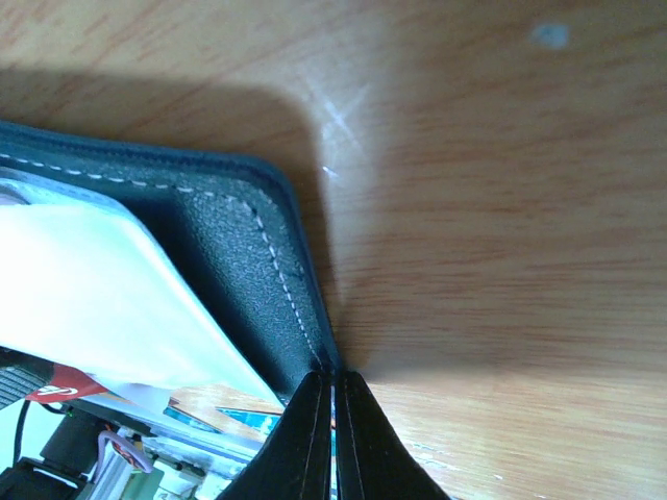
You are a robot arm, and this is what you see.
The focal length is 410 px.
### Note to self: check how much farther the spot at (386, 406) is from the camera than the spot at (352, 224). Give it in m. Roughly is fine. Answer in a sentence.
The front-to-back separation from the spot at (352, 224) back to the spot at (386, 406) is 0.06 m.

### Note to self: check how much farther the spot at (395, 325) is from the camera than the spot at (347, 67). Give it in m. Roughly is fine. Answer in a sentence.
The front-to-back separation from the spot at (347, 67) back to the spot at (395, 325) is 0.03 m.

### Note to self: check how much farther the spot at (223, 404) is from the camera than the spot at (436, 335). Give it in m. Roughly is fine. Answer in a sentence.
The front-to-back separation from the spot at (436, 335) back to the spot at (223, 404) is 0.13 m.

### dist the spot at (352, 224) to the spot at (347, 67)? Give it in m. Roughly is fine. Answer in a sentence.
Between the spot at (352, 224) and the spot at (347, 67), the distance is 0.02 m.

